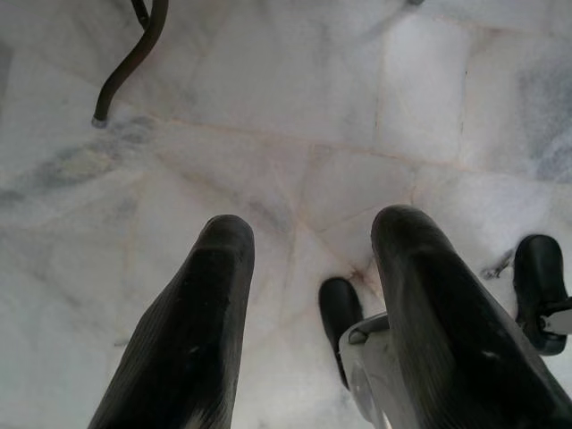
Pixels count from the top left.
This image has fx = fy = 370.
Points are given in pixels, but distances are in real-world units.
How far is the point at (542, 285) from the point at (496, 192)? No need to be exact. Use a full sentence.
The direct distance between the point at (542, 285) and the point at (496, 192) works out to 166 millimetres.
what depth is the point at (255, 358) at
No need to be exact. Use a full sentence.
The z-distance from the camera to the point at (255, 358) is 642 millimetres.
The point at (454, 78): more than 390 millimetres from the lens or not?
yes
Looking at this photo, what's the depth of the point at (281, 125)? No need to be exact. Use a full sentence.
The image puts the point at (281, 125) at a depth of 650 millimetres.
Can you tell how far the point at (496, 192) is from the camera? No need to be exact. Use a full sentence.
By my estimate, the point at (496, 192) is 614 millimetres from the camera.
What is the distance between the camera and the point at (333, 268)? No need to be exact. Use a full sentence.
The camera's distance to the point at (333, 268) comes out to 635 millimetres.
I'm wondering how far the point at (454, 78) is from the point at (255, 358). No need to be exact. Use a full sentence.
The 3D distance between the point at (255, 358) and the point at (454, 78) comes to 611 millimetres.
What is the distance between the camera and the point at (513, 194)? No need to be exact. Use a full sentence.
From the lens, the point at (513, 194) is about 611 millimetres away.
